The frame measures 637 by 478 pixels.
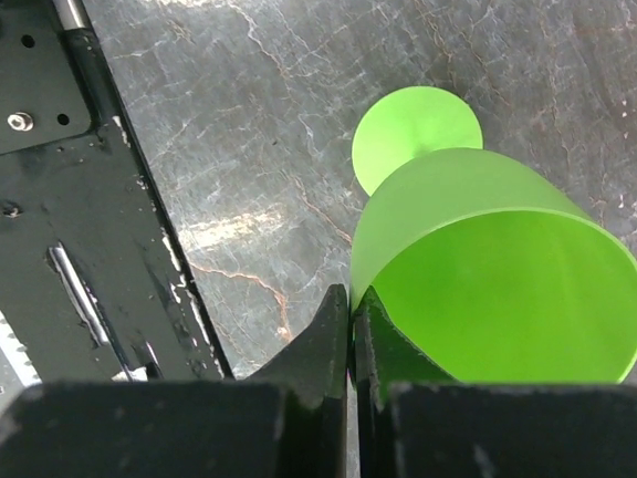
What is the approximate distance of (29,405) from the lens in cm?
3.6

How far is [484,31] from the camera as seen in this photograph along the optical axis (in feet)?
0.872

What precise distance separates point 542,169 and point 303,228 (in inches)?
6.20

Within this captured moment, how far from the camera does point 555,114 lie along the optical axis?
0.928ft

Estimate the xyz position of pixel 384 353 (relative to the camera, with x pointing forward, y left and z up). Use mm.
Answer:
(89, -13, -21)

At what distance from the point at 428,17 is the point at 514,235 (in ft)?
0.509

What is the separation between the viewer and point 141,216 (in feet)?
0.977

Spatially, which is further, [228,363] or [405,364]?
[228,363]

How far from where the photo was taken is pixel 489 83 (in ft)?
0.905

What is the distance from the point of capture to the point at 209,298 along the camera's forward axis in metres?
0.319

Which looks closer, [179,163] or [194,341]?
[179,163]

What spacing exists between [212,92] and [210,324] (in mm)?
152

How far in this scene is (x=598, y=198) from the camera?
0.303 meters

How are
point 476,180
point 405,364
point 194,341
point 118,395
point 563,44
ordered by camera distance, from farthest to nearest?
point 194,341
point 563,44
point 476,180
point 405,364
point 118,395

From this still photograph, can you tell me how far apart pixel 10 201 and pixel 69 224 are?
32 mm

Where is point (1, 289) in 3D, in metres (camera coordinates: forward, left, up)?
(0.308, 0.193, -0.031)

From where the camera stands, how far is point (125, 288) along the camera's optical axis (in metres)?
0.313

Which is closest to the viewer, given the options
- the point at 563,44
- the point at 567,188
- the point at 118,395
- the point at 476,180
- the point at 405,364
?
the point at 118,395

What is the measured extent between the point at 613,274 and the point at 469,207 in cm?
5.7

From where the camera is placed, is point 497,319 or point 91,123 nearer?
point 497,319

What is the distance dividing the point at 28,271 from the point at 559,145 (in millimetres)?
338

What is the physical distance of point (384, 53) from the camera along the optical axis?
269 millimetres

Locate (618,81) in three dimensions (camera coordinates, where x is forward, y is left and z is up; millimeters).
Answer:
(276, -184, 97)
